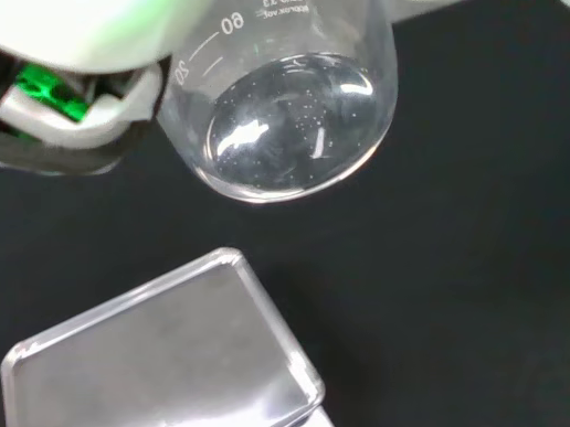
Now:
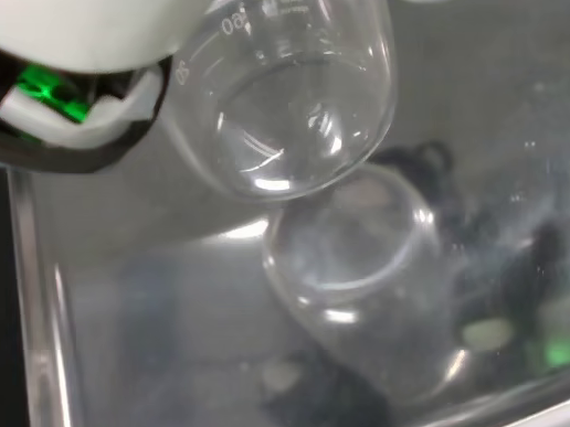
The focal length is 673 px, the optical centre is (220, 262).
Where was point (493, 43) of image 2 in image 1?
[210, 340]
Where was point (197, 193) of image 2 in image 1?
[90, 400]
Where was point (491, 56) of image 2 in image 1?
[208, 345]
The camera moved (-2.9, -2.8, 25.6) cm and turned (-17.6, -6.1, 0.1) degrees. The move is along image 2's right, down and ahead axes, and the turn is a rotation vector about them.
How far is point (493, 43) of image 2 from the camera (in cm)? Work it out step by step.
Same point in image 1: (210, 340)
Lens distortion: small
Corrected for the turn = (210, 340) rotated by (17.6, 6.1, -0.1) degrees = (283, 131)
Disparity in x = 283 − 493 = -210 px
Pixels from centre = 283 − 220 = 63 px
Depth = (focal length × move right − pixels from centre × move ahead) ÷ disparity = (673 × (-2.9) − 63 × 25.6) ÷ (-210) = (-1951.7 − 1612.8) ÷ (-210) = -3564.5 ÷ (-210) = 17.0 cm
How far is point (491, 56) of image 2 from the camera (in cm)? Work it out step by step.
Same point in image 1: (208, 345)
Lens distortion: small
Corrected for the turn = (208, 345) rotated by (17.6, 6.1, -0.1) degrees = (281, 136)
Disparity in x = 281 − 491 = -210 px
Pixels from centre = 281 − 220 = 61 px
Depth = (focal length × move right − pixels from centre × move ahead) ÷ disparity = (673 × (-2.9) − 61 × 25.6) ÷ (-210) = (-1951.7 − 1561.6) ÷ (-210) = -3513.3 ÷ (-210) = 16.7 cm
